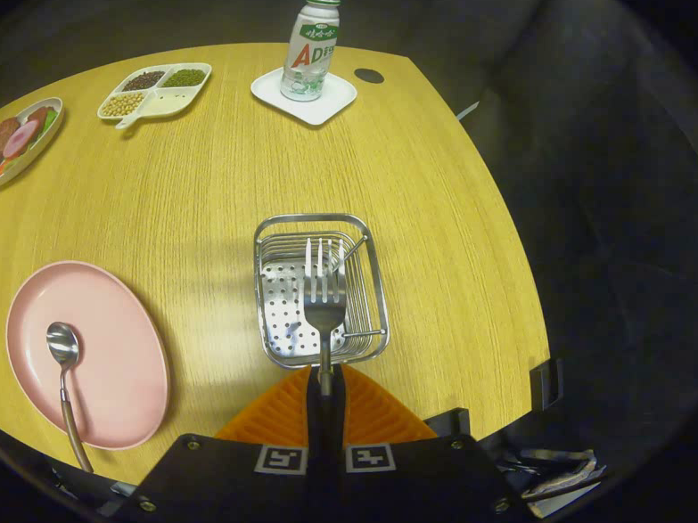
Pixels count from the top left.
[request] Quick check: how far is the white square coaster at x=306, y=96 from the pink plate at x=118, y=367?
[reply] ~436 mm
[request] From where this photo was taken, how far away is the white square coaster at x=306, y=96?
[reply] Looks like 348 mm.
[request] I'd like the distance from the camera to the pink plate at x=118, y=367.
[reply] I'd estimate 181 mm.
